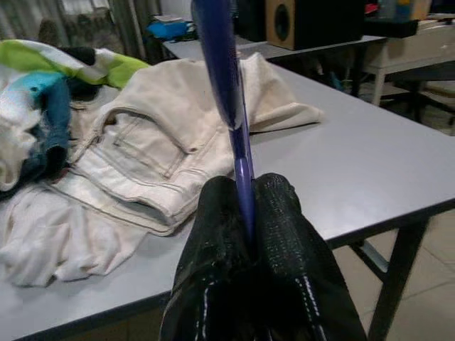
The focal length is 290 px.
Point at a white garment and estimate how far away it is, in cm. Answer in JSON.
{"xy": [55, 238], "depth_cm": 23.5}
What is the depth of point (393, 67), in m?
1.112
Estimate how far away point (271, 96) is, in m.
0.471
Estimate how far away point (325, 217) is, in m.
0.285
